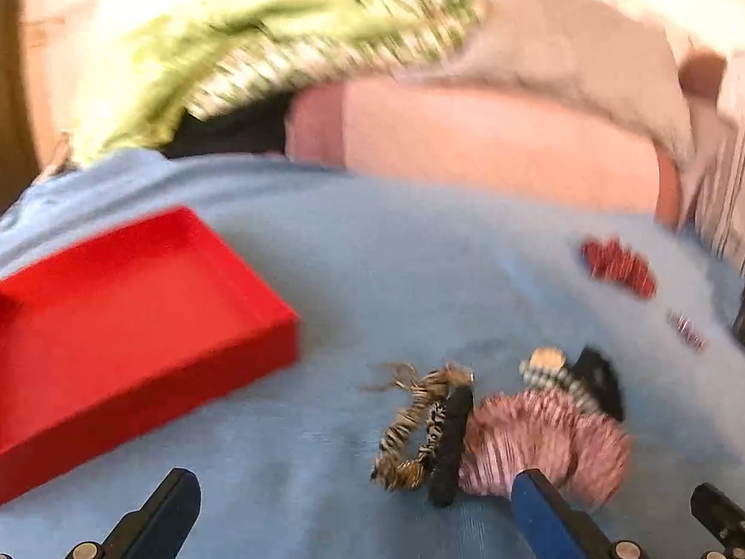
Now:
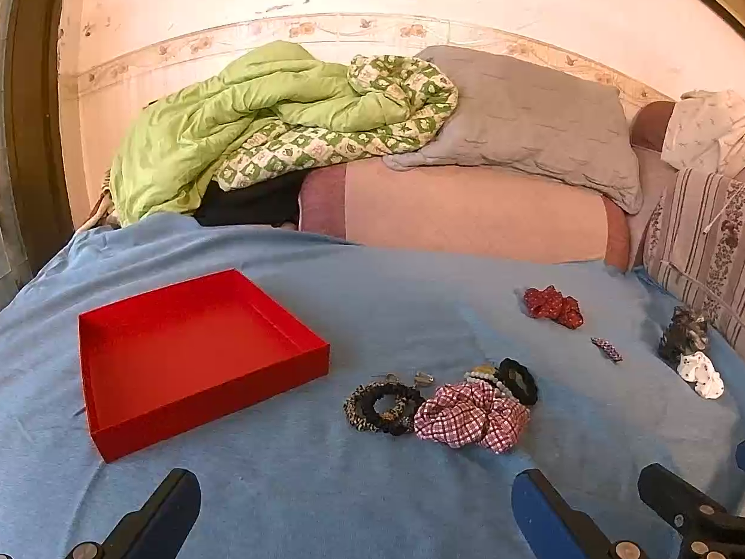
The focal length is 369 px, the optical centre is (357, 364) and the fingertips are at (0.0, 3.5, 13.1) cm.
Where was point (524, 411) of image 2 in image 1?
[624, 435]
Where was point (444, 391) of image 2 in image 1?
[496, 404]
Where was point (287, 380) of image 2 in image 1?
[236, 375]
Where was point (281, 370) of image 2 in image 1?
[226, 360]
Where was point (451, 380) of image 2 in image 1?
[500, 379]
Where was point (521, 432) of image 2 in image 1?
[622, 469]
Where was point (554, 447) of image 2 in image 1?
[652, 488]
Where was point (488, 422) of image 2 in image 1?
[575, 455]
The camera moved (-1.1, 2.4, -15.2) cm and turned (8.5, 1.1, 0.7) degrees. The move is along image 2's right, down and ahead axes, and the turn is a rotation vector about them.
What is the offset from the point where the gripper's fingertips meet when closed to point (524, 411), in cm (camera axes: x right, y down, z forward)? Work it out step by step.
Match in image 1: (624, 435)
Lens distortion: too large to triangulate
Estimated depth ≈ 29.8 cm
Right of the camera ≈ 14.7 cm
Down from the camera ≈ 4.1 cm
From the fingertips = (right, down, depth) - fingertips = (14.7, 4.1, 29.8) - (0.0, 3.5, 13.1) = (14.7, 0.6, 16.7) cm
Between the fingers? no
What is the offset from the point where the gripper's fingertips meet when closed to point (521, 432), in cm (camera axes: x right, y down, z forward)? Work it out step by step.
Match in image 1: (622, 469)
Lens distortion: too large to triangulate
Estimated depth ≈ 28.4 cm
Right of the camera ≈ 13.8 cm
Down from the camera ≈ 5.7 cm
From the fingertips = (right, down, depth) - fingertips = (13.8, 5.7, 28.4) - (0.0, 3.5, 13.1) = (13.8, 2.2, 15.3) cm
Between the fingers? no
